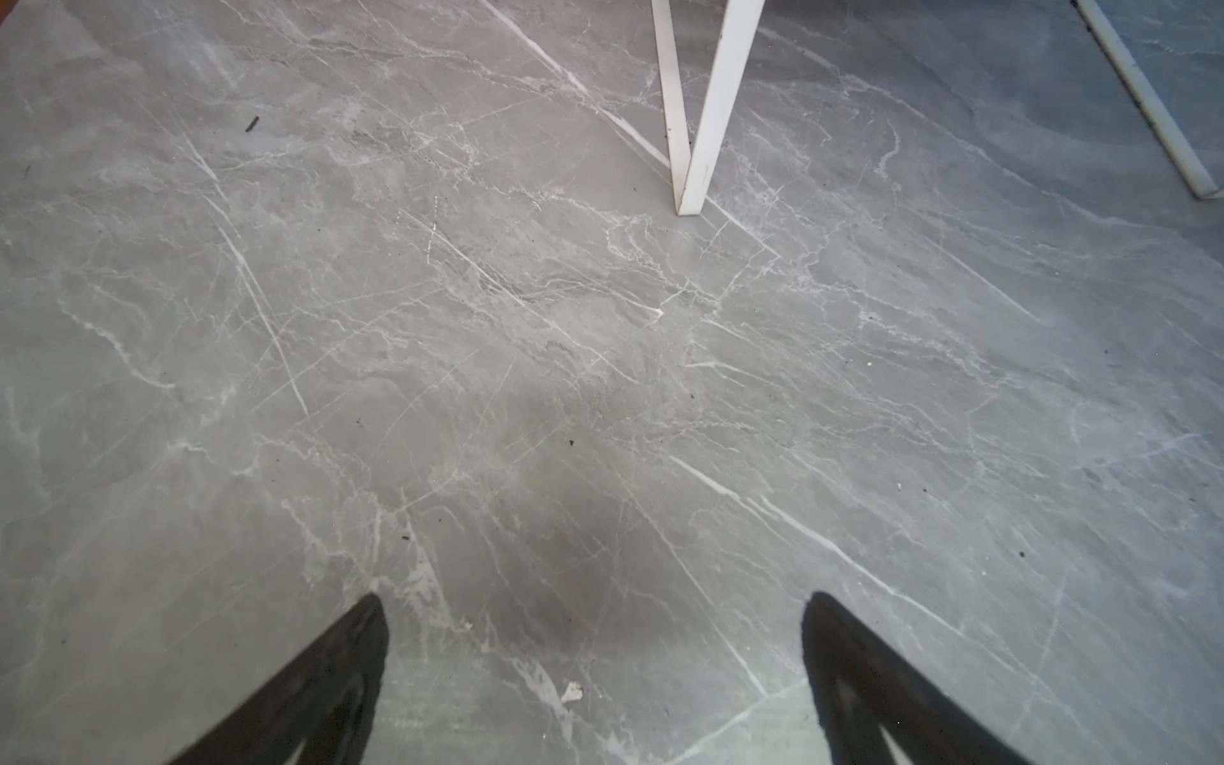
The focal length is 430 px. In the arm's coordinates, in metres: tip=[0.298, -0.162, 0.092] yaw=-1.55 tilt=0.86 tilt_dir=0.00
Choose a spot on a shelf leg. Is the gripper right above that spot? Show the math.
Shelf leg: pixel (708, 99)
Where the gripper would land: (588, 598)
Offset right in the picture ≈ 0.046 m
Offset up in the picture ≈ 0.168 m
Picture right, in the arm's axes = (cos(yaw), sin(yaw)) = (cos(-1.55), sin(-1.55)) = (0.021, -1.000)
Picture up, in the arm's axes = (-sin(yaw), cos(yaw)) = (1.000, 0.021)
Move = offset right * picture right + offset up * picture up = 0.046 * (0.021, -1.000) + 0.168 * (1.000, 0.021) = (0.169, -0.042) m
New position = tip + move = (0.298, -0.162) + (0.169, -0.042) = (0.467, -0.204) m
Distance to move = sqrt(0.169^2 + (-0.042)^2) = 0.174 m
Lined up (within 0.02 m)? 0.174 >= 0.02, so no
